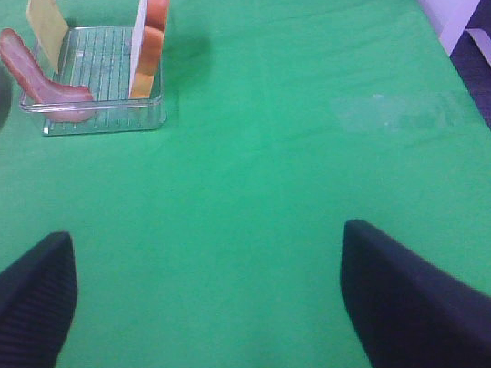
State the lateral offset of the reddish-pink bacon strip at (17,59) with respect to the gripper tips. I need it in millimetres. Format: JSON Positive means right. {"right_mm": -162}
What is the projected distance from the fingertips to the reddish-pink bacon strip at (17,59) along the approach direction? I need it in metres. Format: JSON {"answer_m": 0.323}
